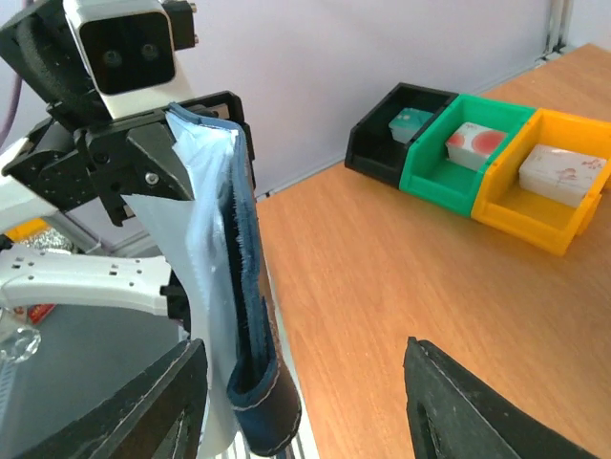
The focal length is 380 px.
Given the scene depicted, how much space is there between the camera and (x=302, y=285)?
0.582 m

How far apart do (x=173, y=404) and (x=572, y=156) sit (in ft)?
1.941

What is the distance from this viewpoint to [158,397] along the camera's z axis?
0.066 meters

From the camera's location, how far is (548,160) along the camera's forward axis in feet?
1.675

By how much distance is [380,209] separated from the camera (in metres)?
0.620

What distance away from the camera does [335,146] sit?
0.779 m

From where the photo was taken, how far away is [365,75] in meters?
0.694

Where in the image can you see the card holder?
(250,316)

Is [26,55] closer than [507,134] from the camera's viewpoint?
Yes

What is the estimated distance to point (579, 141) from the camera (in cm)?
49.7

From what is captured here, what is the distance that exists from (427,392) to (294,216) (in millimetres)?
606

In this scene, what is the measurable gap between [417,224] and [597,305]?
0.240 metres

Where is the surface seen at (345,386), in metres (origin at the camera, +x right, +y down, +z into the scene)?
(0.053, 0.198, 0.464)

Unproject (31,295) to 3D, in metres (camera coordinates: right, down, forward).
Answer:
(-0.316, 0.080, 0.431)

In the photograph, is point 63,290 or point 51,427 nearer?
point 63,290

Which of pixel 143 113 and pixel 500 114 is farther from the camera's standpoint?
pixel 500 114

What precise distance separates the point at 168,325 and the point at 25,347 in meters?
0.304

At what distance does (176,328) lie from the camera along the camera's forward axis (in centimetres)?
61.2
